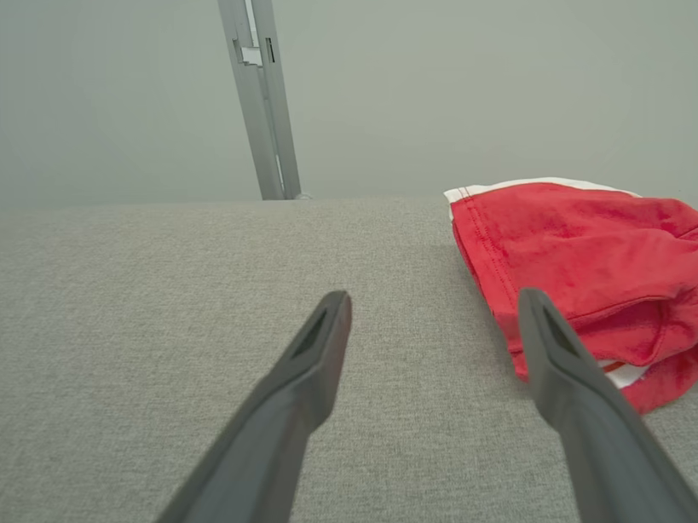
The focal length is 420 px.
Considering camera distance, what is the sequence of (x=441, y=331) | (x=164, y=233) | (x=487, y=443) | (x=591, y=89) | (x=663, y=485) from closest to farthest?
(x=663, y=485) < (x=487, y=443) < (x=441, y=331) < (x=164, y=233) < (x=591, y=89)

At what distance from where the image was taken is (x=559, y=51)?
1.896 ft

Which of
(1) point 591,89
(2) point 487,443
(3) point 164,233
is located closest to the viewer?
(2) point 487,443

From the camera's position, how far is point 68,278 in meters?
0.35

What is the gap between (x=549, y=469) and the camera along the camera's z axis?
184mm

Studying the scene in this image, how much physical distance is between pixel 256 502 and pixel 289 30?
64.6 centimetres

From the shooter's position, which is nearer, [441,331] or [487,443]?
[487,443]

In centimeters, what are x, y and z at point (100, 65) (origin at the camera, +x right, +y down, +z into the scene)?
(-34.4, -27.5, 64.1)

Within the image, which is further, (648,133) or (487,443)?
(648,133)

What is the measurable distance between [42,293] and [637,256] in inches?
15.86

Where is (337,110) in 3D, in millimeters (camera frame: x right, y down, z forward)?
(-16, -230, 653)

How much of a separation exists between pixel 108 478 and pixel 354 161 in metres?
0.57

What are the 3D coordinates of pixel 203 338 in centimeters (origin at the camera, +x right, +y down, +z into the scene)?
(-8.9, 4.8, 27.8)

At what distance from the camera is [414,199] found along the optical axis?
429 mm

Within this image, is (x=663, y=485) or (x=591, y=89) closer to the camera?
(x=663, y=485)

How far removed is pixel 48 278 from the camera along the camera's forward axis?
35.8 centimetres

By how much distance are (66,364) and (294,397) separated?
0.826 ft

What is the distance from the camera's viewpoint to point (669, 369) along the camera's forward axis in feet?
0.65

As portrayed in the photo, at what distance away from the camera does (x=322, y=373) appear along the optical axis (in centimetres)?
8.7

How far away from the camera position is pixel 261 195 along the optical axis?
2.432 feet

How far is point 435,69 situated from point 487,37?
85 millimetres

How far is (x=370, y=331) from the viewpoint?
26.5 centimetres

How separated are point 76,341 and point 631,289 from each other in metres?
0.33
